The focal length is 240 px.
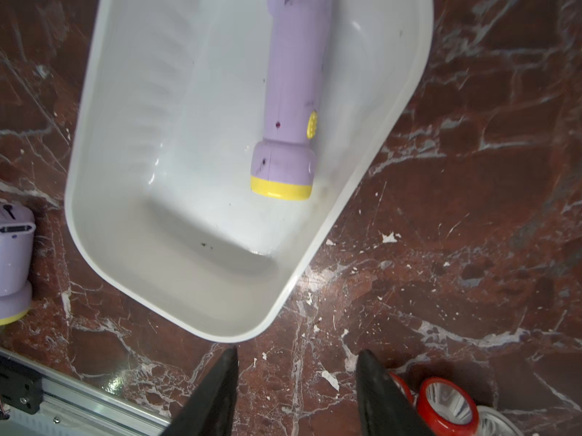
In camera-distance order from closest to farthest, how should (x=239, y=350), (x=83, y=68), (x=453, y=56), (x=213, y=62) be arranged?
(x=453, y=56) < (x=213, y=62) < (x=83, y=68) < (x=239, y=350)

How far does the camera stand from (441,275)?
0.688 ft

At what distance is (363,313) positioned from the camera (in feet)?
0.760

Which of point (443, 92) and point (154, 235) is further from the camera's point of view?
point (154, 235)

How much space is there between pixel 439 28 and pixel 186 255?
0.259 metres

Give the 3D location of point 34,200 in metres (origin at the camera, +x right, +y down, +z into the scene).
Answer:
(-0.268, -0.017, 0.260)

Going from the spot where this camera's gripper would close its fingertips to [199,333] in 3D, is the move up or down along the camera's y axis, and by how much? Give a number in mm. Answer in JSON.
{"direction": "down", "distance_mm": 30}

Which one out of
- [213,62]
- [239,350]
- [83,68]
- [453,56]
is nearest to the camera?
[453,56]

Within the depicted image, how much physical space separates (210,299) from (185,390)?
6.78 inches

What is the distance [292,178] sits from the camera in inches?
6.28

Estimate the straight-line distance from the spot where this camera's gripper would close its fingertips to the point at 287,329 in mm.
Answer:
166

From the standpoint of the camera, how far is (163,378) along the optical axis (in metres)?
0.301

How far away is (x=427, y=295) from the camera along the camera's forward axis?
217 millimetres

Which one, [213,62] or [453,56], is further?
[213,62]

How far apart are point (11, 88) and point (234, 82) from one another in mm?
216

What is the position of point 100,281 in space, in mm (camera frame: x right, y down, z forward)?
(-212, 66, 275)

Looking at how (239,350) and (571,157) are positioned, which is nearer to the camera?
(571,157)

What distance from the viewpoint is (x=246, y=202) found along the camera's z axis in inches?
8.58

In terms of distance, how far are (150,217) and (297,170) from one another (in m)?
0.157

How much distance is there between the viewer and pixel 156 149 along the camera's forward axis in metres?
0.215

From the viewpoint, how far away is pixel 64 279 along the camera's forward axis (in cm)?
28.3

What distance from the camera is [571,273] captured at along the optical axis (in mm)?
192

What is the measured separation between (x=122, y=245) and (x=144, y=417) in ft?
0.868

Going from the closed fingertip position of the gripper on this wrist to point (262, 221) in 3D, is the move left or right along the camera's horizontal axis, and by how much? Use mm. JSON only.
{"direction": "left", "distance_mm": 28}

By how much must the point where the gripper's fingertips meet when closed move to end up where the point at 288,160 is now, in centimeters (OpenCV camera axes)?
(-0.4, -8.6, 6.4)

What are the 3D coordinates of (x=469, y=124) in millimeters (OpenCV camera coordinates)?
(129, -63, 176)

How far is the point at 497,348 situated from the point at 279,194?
23.8cm
